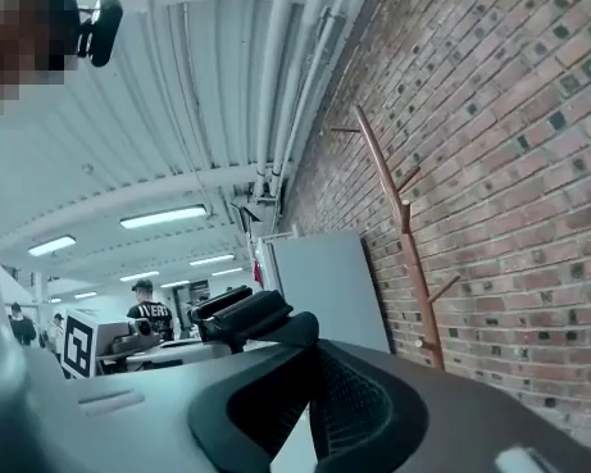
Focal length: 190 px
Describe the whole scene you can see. I'm in a large indoor space with a white ribbed ceiling, pipes and bright strip lights, and a brick wall runs along the right. A wooden coat rack with pegs stands by the wall near a pale upright panel, and dark gripper-like parts are close to me at the bottom. In the background on the left there are a few people, one in a dark cap and a dark shirt with white lettering, and a white box with a black square marker on it.
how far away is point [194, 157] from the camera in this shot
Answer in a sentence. From where the picture was taken, point [194, 157] is about 2.1 meters away.
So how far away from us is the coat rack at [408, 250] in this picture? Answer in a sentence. Seen from the camera, the coat rack at [408, 250] lies at a depth of 0.4 meters.
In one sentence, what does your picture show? It shows a tilted wide-angle view of a workshop-like room with a brick wall, a wooden coat rack, strip lights on the ceiling and people in the background.
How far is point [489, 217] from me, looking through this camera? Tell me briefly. The photo places point [489, 217] at a depth of 0.4 meters.
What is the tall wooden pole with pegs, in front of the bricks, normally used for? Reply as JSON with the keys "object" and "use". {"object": "coat rack", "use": "hanging coats, hats and bags"}
